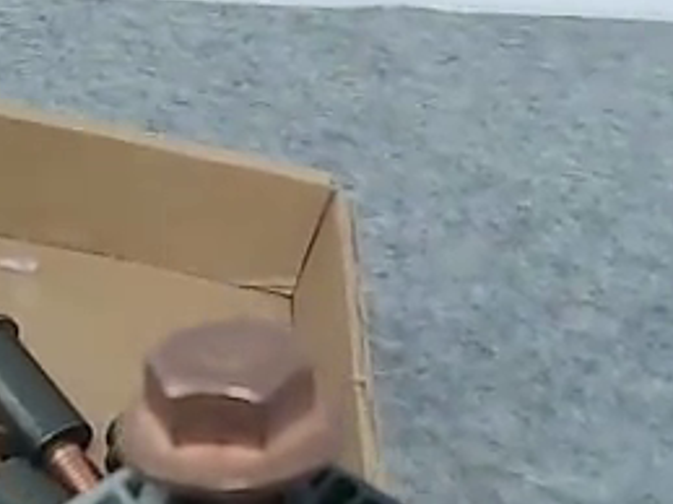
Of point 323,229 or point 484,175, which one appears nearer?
point 323,229

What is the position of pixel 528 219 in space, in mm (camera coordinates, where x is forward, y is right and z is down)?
(416, 68, -11)

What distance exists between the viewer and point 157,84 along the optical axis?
0.423 metres

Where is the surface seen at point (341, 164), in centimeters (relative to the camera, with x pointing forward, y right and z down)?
(41.3, 0.2, -3.0)

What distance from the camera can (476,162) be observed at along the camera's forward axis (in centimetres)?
43.9

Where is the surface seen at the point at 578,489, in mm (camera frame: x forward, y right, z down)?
(313, 65, 64)

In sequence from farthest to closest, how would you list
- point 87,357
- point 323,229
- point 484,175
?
point 484,175
point 323,229
point 87,357

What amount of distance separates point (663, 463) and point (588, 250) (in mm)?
100

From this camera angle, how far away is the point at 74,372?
0.971 feet

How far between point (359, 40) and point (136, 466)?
0.398 meters

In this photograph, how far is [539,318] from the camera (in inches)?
14.64

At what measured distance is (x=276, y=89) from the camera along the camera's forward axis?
44.2cm

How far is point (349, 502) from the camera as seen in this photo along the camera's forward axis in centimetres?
11.2

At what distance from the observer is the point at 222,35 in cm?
46.5

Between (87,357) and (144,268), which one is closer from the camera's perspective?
(87,357)

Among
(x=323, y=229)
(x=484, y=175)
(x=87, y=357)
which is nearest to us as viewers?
(x=87, y=357)

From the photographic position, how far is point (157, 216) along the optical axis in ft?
1.079

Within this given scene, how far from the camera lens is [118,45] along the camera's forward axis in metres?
0.436

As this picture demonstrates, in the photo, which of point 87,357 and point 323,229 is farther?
point 323,229

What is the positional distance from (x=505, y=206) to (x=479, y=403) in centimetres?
10.8

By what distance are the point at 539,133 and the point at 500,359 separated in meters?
0.145

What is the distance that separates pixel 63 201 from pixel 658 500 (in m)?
0.182

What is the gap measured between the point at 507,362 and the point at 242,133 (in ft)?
0.419
